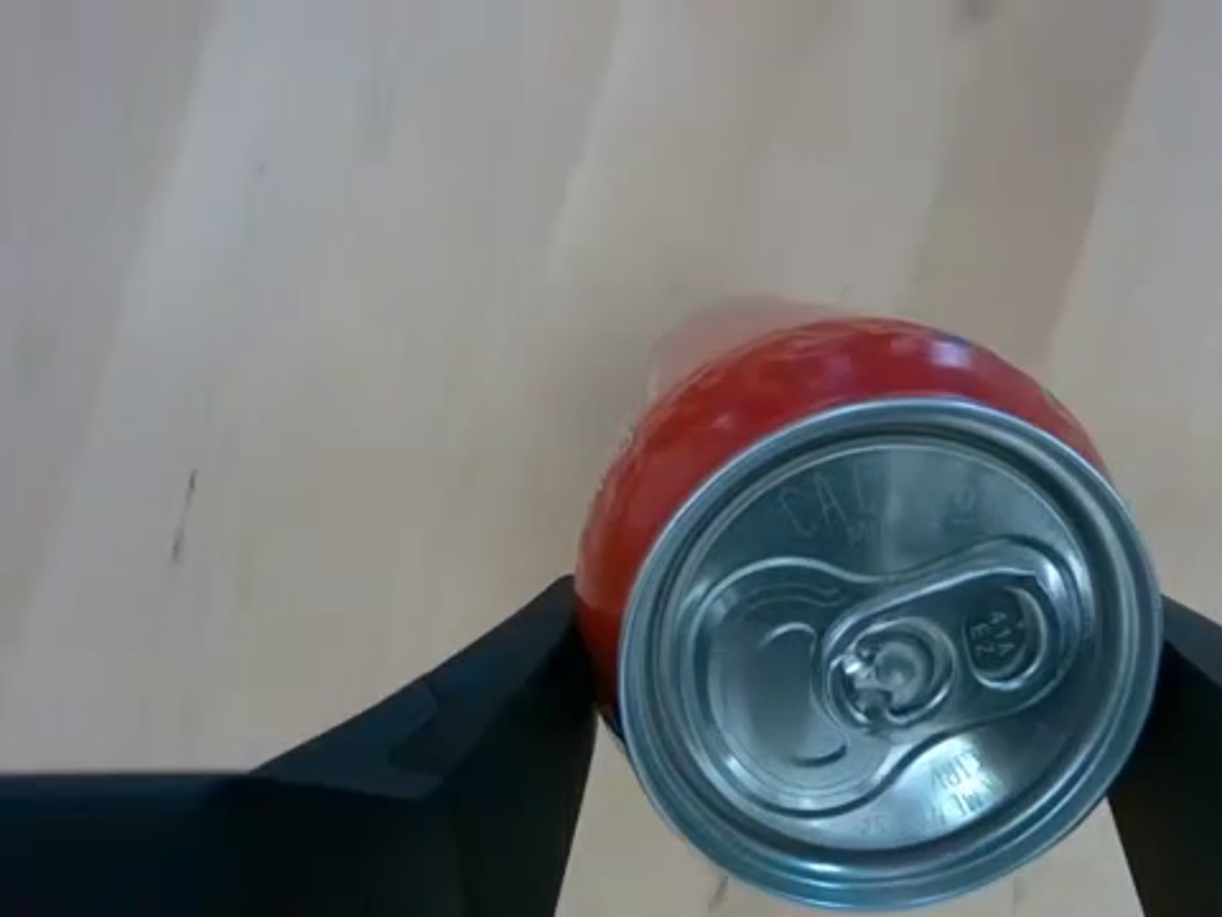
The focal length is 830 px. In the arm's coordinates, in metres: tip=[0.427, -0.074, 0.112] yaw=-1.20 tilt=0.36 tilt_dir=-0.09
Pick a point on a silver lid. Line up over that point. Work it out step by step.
Silver lid: at (889, 638)
Going straight down, the gripper lands at: (811, 611)
Offset right in the image ≈ 0.000 m
Offset up in the image ≈ 0.003 m
Image right, in the arm's axes = (cos(yaw), sin(yaw)) = (cos(-1.20), sin(-1.20)) = (0.362, -0.932)
Image up, in the arm's axes = (-sin(yaw), cos(yaw)) = (0.932, 0.362)
Move = offset right × image right + offset up × image up = 0.000 × (0.362, -0.932) + 0.003 × (0.932, 0.362) = (0.003, 0.001) m
Target = tip + move = (0.427, -0.074) + (0.003, 0.001) = (0.430, -0.073) m
Length of the move = √(0.003² + 0.001²) = 0.003 m
Lined up before moving (within 0.02 m)? 0.003 < 0.02, so yes
